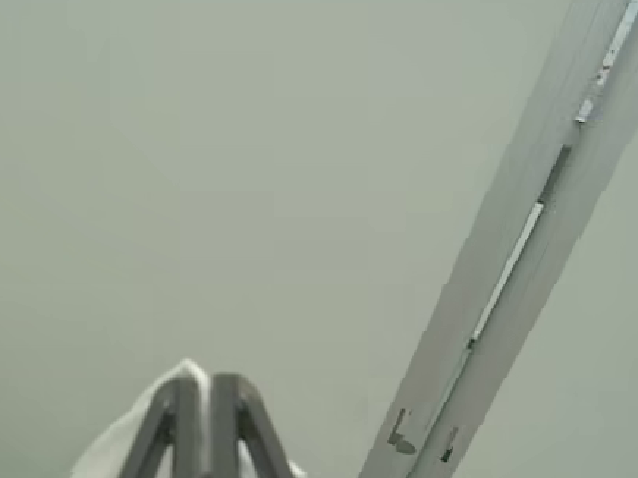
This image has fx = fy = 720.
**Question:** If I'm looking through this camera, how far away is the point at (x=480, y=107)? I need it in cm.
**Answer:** Roughly 50.3 cm

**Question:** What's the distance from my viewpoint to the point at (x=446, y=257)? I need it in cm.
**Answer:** Roughly 51.5 cm

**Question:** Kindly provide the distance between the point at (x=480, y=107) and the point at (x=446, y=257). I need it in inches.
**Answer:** Roughly 3.8 in

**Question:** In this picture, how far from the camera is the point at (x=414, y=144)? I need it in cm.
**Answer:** Roughly 51.5 cm

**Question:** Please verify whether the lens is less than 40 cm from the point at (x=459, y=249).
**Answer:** Nope

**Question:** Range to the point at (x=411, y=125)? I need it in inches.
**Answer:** Roughly 20.2 in

